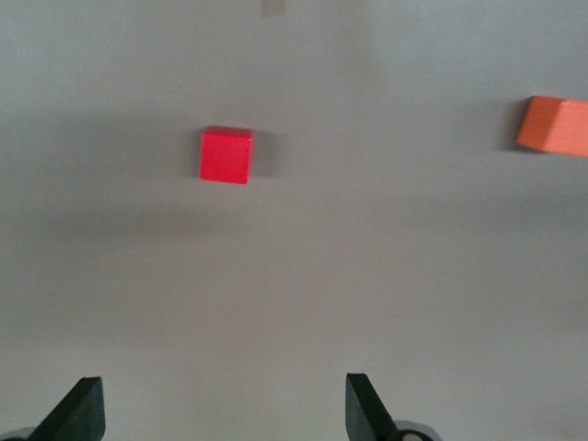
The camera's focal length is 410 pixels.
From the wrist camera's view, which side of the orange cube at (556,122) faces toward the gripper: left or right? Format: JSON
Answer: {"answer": "left"}
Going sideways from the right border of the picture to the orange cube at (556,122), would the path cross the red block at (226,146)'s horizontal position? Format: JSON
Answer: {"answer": "no"}
